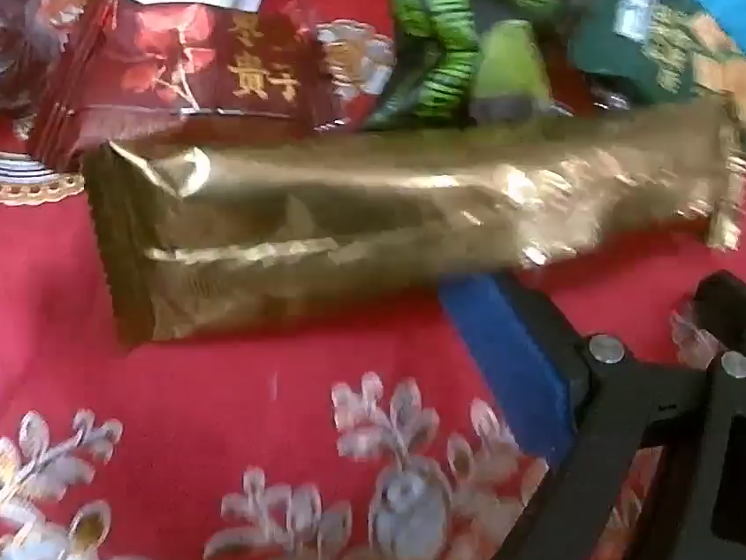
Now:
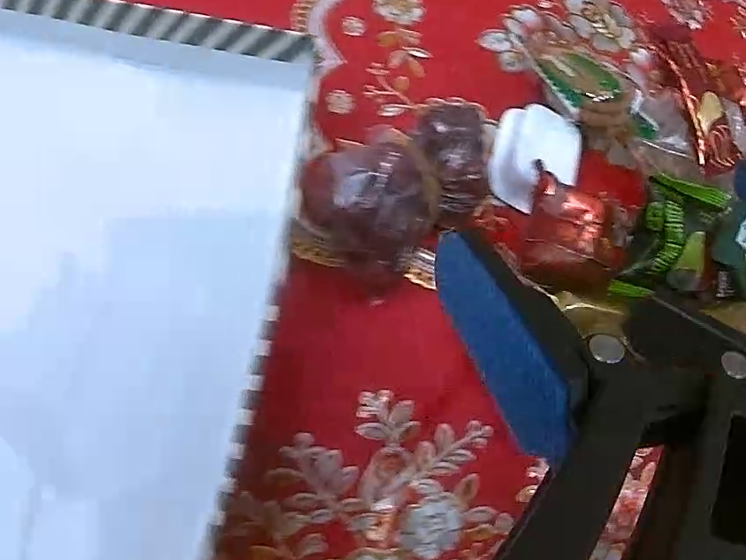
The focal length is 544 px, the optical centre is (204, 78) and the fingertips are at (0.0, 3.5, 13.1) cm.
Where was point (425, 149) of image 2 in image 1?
out of view
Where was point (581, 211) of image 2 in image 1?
[164, 37]
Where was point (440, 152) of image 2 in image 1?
out of view
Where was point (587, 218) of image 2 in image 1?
[175, 43]
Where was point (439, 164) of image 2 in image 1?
out of view
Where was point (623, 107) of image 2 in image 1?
out of view
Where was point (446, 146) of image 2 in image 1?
out of view
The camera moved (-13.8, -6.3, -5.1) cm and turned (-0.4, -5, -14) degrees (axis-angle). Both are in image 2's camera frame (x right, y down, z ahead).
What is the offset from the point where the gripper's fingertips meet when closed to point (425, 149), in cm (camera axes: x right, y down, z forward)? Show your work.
Same point in image 1: out of view, so can't triangulate
Estimated depth: about 18.1 cm
Right of the camera: about 7.8 cm
Down from the camera: about 2.5 cm
From the fingertips = (right, down, depth) - fingertips = (7.8, 2.5, 18.1) - (0.0, 3.5, 13.1) = (7.8, -1.0, 5.0) cm
Between the fingers? no
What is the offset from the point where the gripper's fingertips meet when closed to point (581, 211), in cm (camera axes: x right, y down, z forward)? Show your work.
Same point in image 1: (164, 37)
Lens distortion: too large to triangulate
Estimated depth: about 16.6 cm
Right of the camera: about 14.3 cm
Down from the camera: about 5.1 cm
From the fingertips = (right, down, depth) - fingertips = (14.3, 5.1, 16.6) - (0.0, 3.5, 13.1) = (14.3, 1.6, 3.5) cm
Between the fingers? no
